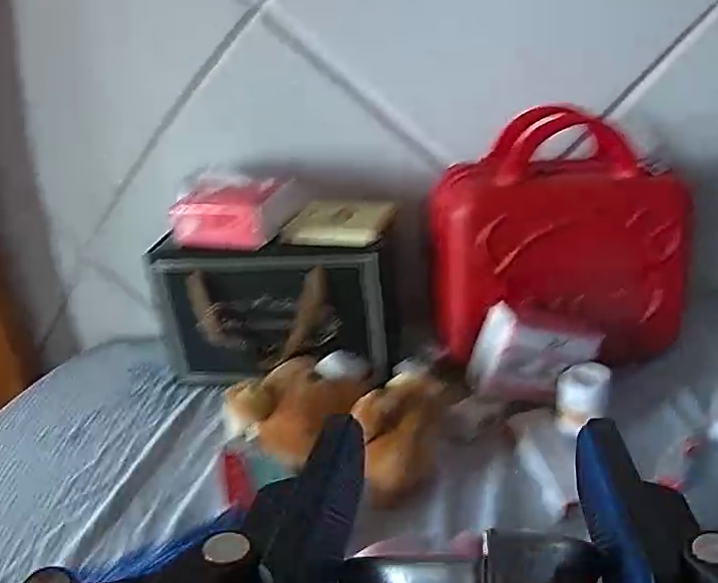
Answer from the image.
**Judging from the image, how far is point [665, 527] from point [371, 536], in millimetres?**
446 millimetres

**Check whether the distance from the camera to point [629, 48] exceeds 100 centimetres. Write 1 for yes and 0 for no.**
0

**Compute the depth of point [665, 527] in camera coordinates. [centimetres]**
8.0 centimetres

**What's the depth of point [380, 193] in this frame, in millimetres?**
761 millimetres

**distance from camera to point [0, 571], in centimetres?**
46.3 centimetres

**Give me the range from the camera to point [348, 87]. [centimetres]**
70.9 centimetres

